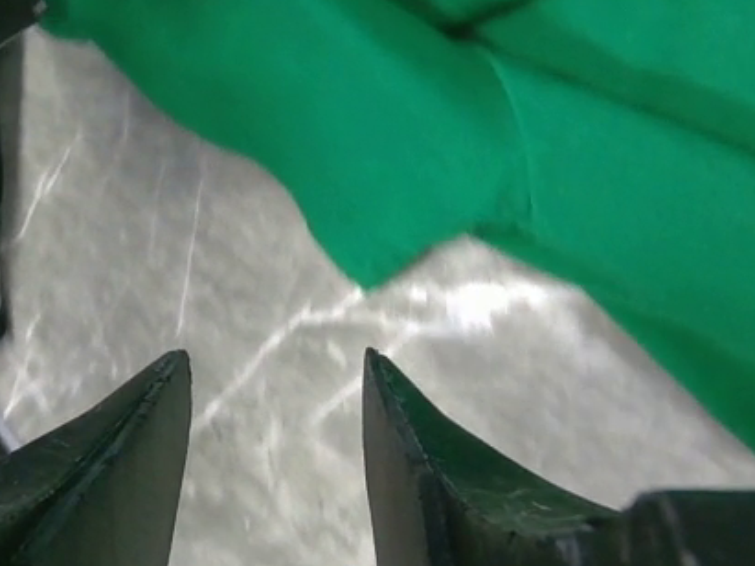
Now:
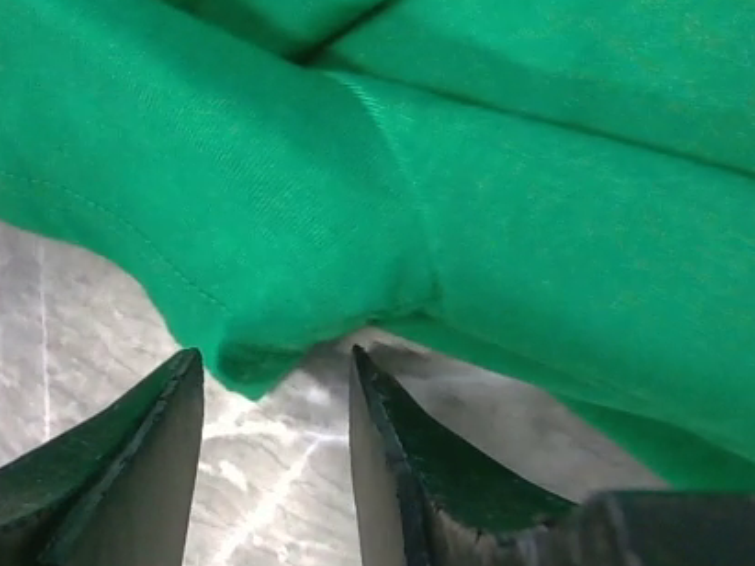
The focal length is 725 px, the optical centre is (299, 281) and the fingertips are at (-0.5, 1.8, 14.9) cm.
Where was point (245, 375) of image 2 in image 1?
[363, 271]
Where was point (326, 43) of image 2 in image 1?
[472, 23]
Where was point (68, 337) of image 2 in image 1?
[216, 231]
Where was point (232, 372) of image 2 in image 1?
[354, 266]
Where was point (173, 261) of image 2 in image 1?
[326, 175]
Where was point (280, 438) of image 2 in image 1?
[382, 327]
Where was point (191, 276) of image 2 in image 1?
[339, 187]
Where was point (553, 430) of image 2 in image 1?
[596, 335]
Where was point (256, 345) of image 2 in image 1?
[383, 244]
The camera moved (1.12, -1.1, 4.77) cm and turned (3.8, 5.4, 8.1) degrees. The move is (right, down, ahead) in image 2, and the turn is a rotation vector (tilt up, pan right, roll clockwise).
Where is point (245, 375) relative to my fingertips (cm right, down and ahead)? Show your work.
Match in image 1: (363, 271)
Lens distortion: small
Corrected for the turn = (363, 271) rotated by (-3.8, -5.4, -8.1) degrees = (296, 315)
Parallax in y = 315 - 375 = -60 px
Pixels from centre = 315 - 281 = 34 px
Depth = (focal length · move down - pixels from centre · move ahead) / parallax = (725 · (-1.1) - 34 · 4.77) / (-60) = (-797.5 - 162.18) / (-60) = -959.68 / (-60) = 16.0 cm
Right of the camera = (x - centre x) · depth / focal length = (245 - 299) · 16.0 / 725 = -1.2 cm
Down from the camera = (y - centre y) · depth / focal length = (375 - 281) · 16.0 / 725 = 2.1 cm
Offset = (right, down, depth) - fingertips = (-1.2, 2.1, 16.0) - (-0.5, 1.8, 14.9) = (-0.7, 0.3, 1.1) cm
Between the fingers? yes
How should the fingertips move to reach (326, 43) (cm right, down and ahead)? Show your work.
Match in image 1: (472, 23)
Lens distortion: small
Corrected for the turn = (472, 23) rotated by (-3.8, -5.4, -8.1) degrees = (365, 63)
Parallax in x = 365 - 326 = 39 px
Pixels from centre = 365 - 299 = 66 px
Depth = (focal length · move right - pixels from centre · move ahead) / parallax = (725 · 1.12 - 66 · 4.77) / 39 = (812 - 314.82) / 39 = 497.18 / 39 = 12.7 cm
Right of the camera = (x - centre x) · depth / focal length = (326 - 299) · 12.7 / 725 = 0.5 cm
Down from the camera = (y - centre y) · depth / focal length = (43 - 281) · 12.7 / 725 = -4.2 cm
Offset = (right, down, depth) - fingertips = (0.5, -4.2, 12.7) - (-0.5, 1.8, 14.9) = (1.0, -6.0, -2.2) cm
Between the fingers? no
